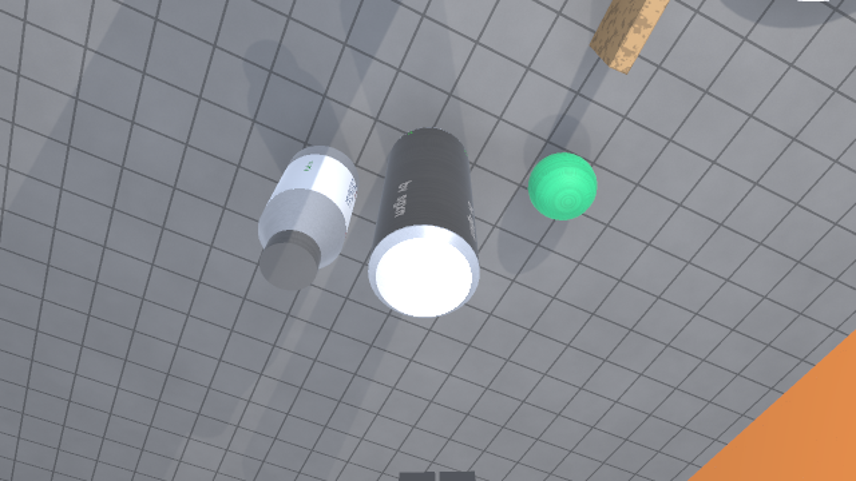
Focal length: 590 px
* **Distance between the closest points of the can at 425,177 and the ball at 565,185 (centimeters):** 3.7 centimeters
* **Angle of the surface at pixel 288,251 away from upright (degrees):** 90°
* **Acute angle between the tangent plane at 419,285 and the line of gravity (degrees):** 90°
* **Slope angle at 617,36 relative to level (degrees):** 90°
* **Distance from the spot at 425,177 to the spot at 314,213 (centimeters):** 6.4 centimeters
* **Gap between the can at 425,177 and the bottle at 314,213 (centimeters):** 2.1 centimeters
